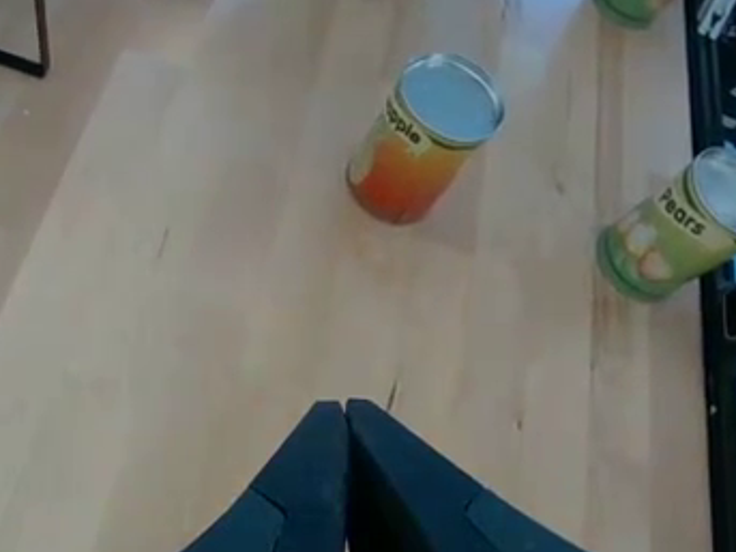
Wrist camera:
**Suppose someone exchanges the positions of the orange can at [440, 119] and the green can at [717, 213]; where would the green can at [717, 213] sit relative to the orange can at [440, 119] in the photo, left or right?**
Left

**After rotating this photo by 360 degrees, is the green can at [717, 213] to the left or right of the orange can at [440, 119]?**
Right

